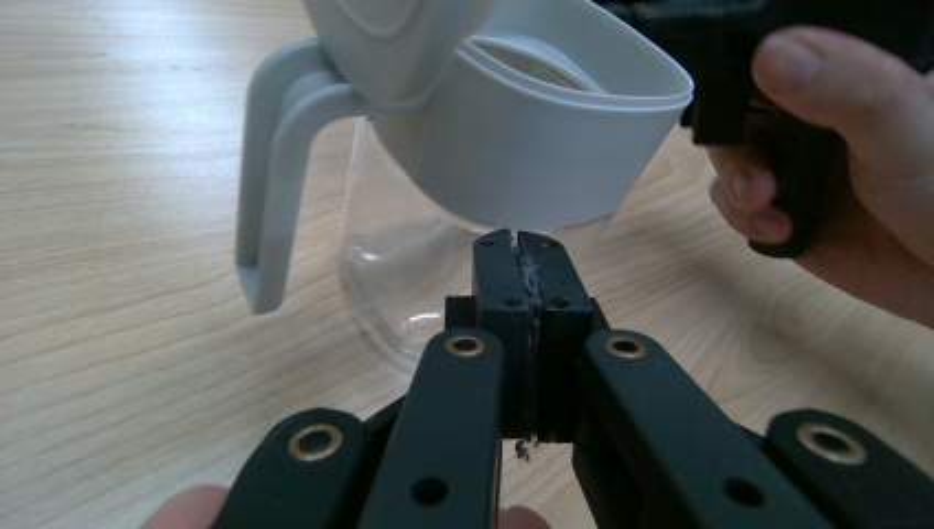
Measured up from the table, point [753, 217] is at 2 inches.
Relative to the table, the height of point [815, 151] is 4 inches.
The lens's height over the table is 6 inches.
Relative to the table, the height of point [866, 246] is 3 inches.
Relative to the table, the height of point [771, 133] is 3 inches.
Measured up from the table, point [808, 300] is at 0 inches.
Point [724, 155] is 3 inches above the table.
